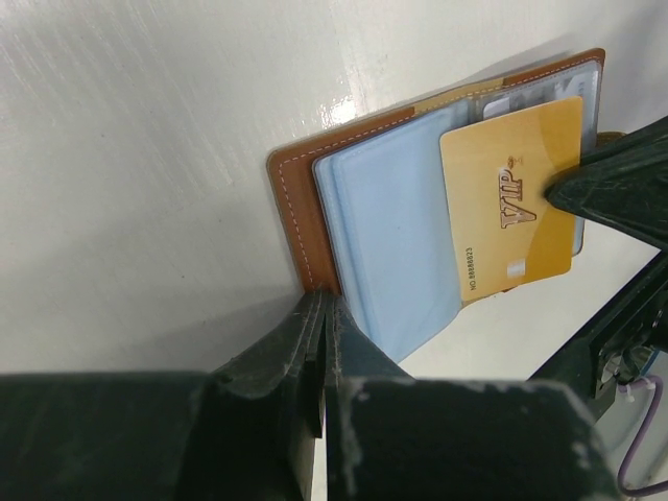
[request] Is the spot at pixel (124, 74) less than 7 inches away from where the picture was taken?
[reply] Yes
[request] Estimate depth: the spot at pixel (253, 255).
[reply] 5.4 inches
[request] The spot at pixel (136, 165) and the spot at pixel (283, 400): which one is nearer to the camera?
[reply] The spot at pixel (283, 400)
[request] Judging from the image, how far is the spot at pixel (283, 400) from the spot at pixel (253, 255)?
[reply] 3.3 inches
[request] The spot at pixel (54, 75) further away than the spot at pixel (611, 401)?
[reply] No
